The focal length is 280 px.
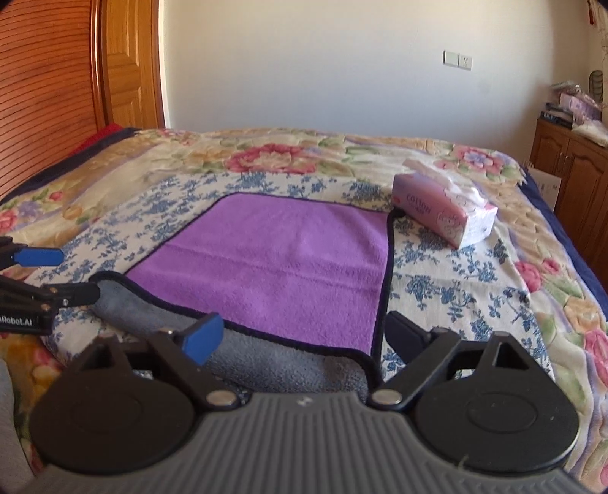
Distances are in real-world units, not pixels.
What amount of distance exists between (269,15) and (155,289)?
1733 mm

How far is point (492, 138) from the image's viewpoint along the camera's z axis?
1.32m

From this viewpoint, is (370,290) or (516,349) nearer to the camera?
(516,349)

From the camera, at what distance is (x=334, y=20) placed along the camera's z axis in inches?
47.10

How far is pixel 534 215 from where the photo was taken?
493mm

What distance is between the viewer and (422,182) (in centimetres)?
39.5

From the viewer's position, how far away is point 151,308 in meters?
0.24

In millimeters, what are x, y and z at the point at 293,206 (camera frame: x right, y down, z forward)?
(-18, -66, 441)

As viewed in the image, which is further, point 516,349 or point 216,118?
point 216,118

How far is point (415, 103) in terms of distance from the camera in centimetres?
136.8

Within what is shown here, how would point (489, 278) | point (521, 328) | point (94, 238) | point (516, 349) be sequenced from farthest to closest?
point (94, 238), point (489, 278), point (521, 328), point (516, 349)

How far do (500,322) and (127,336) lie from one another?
1.238 feet

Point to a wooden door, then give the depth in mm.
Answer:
(129, 65), 1250 mm

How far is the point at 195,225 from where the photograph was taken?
0.39 metres

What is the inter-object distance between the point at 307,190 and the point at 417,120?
129.2 cm

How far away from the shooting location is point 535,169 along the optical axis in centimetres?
121.3

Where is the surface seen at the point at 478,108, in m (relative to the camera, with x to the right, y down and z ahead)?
(1.007, -0.816, 1.263)

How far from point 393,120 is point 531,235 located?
126.6 centimetres
